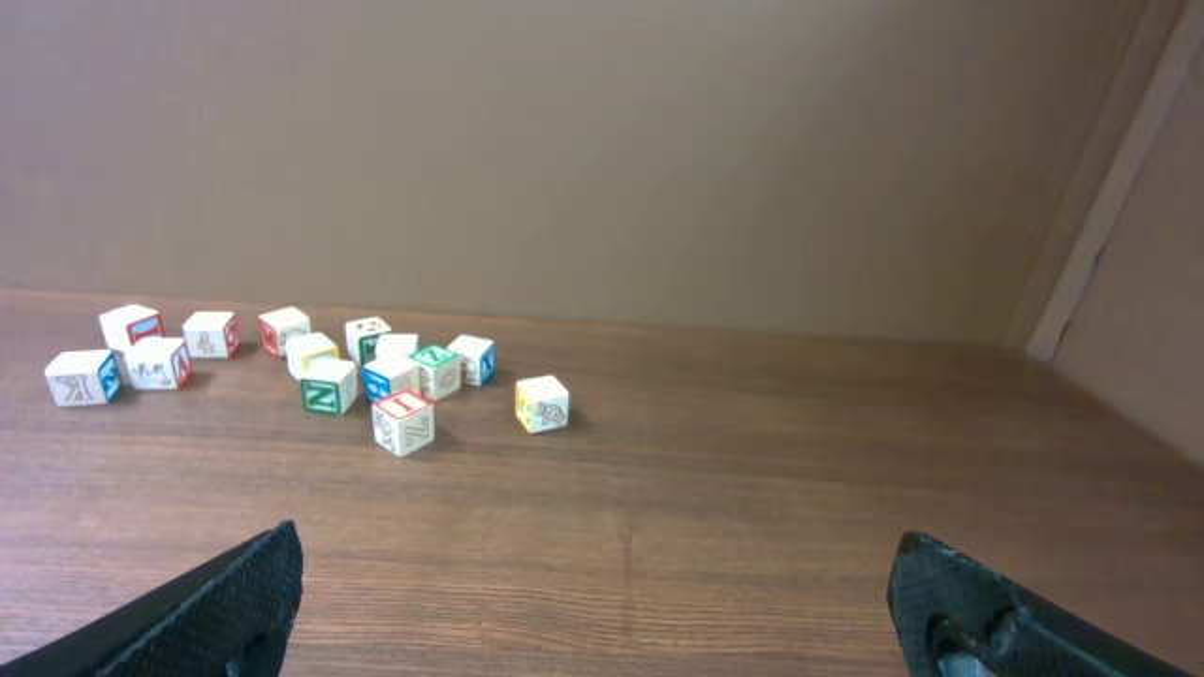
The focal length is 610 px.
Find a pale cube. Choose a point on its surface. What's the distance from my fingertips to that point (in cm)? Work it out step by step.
Where the fingertips would meet: at (594, 561), depth ≈ 9.5 cm
Pale cube: at (81, 373), depth ≈ 42.0 cm
Forward = object depth − fingertip depth = 42.0 − 9.5 = 32.5 cm
Right of the fingertips ≈ -35.8 cm
Down from the fingertips ≈ -0.9 cm
Straight-line distance = √(forward² + right² + down²) = √(32.5² + (-35.8)² + (-0.9)²) = 48.4 cm
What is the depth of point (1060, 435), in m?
0.510
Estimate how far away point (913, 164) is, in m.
0.595
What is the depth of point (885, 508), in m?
0.401
